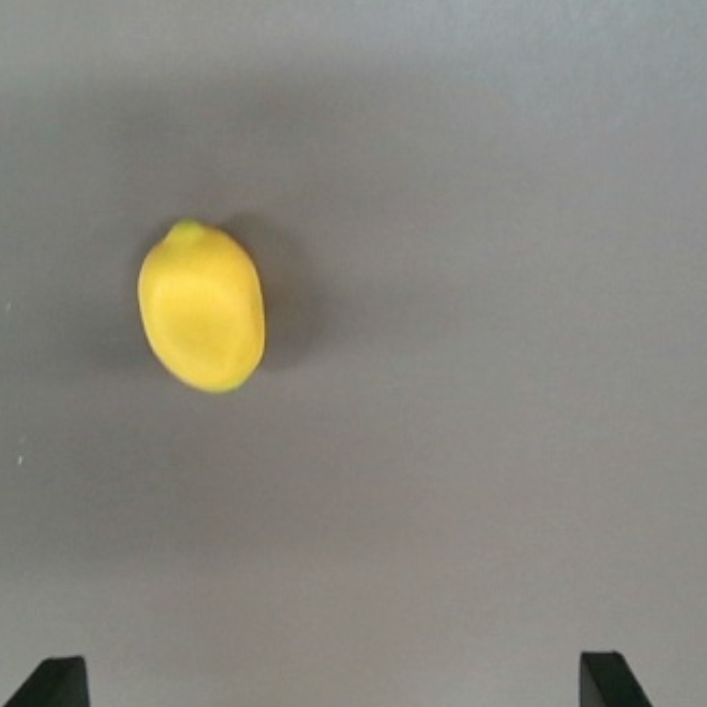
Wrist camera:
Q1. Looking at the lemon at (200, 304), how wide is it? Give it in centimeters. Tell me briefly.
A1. To fit around the lemon at (200, 304), the fingers should spread 6.1 centimeters.

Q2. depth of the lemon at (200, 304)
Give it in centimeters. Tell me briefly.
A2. The lemon at (200, 304) lies at roughly 41.4 centimeters from the camera.

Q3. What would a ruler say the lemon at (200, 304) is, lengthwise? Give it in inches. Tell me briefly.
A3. At full length, the lemon at (200, 304) measures close to 3.4 inches.

